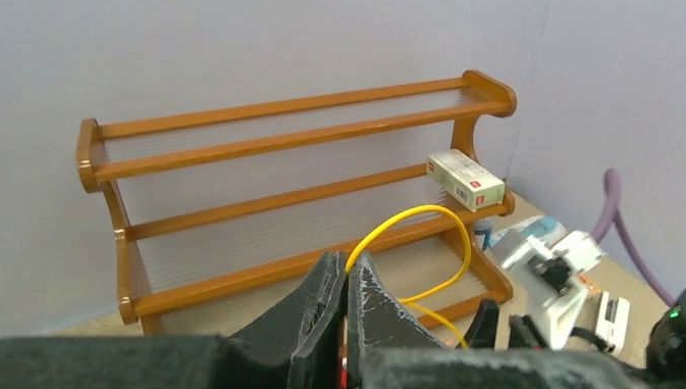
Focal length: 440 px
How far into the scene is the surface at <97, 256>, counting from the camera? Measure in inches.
23.8 inches.
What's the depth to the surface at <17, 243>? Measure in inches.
21.7 inches.
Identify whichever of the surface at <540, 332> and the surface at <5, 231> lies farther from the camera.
The surface at <5, 231>.
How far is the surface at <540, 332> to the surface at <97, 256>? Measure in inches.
22.3 inches.
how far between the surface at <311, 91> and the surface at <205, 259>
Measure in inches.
11.2 inches.
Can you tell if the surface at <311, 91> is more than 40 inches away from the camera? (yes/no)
No.
